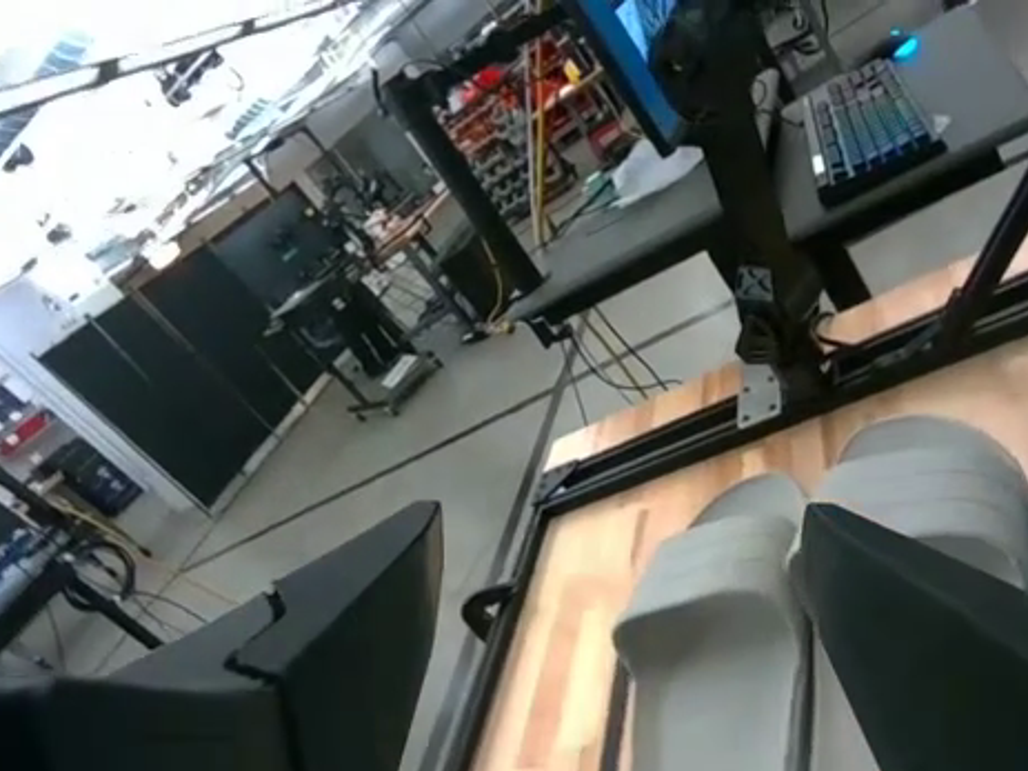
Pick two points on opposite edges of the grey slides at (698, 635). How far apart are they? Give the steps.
Actual size ≈ 9.6 cm
Opposite edges: (613, 635), (802, 637)
Apparent size = sqrt((802 - 613)^2 + (637 - 635)^2) = 189 px
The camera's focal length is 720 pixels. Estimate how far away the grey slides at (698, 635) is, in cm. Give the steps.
Distance from the camera = focal length * actual size / apparent size = 720 * 9.6 / 189 = 36.6 cm
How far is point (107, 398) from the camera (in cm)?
498.9
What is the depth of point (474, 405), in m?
4.301
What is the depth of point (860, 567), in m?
0.089
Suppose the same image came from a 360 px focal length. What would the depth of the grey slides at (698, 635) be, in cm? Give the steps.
Distance from the camera = focal length * actual size / apparent size = 360 * 9.6 / 189 = 18.3 cm
